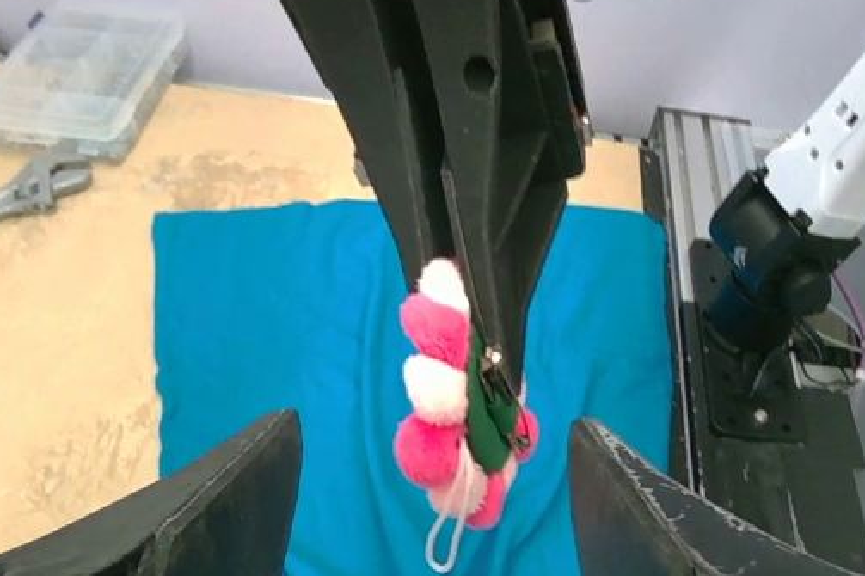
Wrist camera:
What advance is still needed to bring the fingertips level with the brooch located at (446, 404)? ~17 mm
